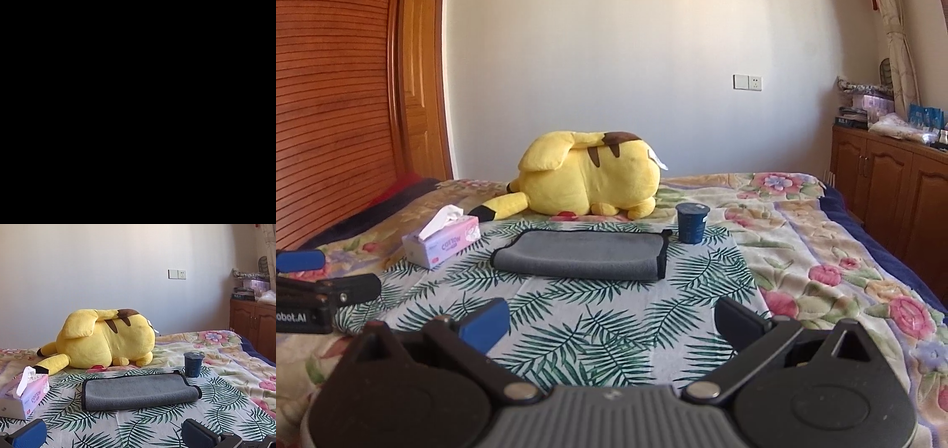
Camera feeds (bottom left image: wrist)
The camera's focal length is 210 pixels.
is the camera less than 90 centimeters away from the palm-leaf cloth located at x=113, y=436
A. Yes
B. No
A
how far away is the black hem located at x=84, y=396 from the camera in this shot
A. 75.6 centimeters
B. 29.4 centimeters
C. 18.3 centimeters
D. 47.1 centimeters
D
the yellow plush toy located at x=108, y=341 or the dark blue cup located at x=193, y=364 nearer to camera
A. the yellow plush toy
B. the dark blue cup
B
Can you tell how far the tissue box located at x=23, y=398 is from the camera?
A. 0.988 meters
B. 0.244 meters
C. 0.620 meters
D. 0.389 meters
D
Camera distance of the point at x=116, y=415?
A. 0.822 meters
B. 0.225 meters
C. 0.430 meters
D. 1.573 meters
C
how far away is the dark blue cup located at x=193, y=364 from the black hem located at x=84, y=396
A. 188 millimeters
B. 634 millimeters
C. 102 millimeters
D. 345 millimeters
D
